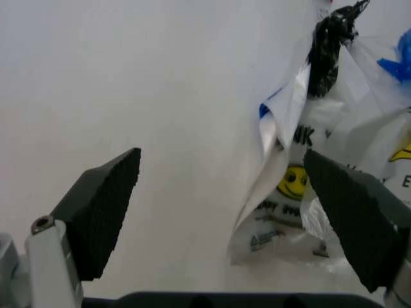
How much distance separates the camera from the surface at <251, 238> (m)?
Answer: The camera is 0.503 m from the surface at <251, 238>.
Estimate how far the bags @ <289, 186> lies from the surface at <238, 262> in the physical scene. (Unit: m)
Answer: Just about 0.182 m.
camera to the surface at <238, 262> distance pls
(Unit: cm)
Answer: About 50.2 cm.
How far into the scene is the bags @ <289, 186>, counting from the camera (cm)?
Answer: 49.7 cm.
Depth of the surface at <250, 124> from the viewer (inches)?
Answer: 19.0 in, roughly.
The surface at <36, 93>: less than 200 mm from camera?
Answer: No
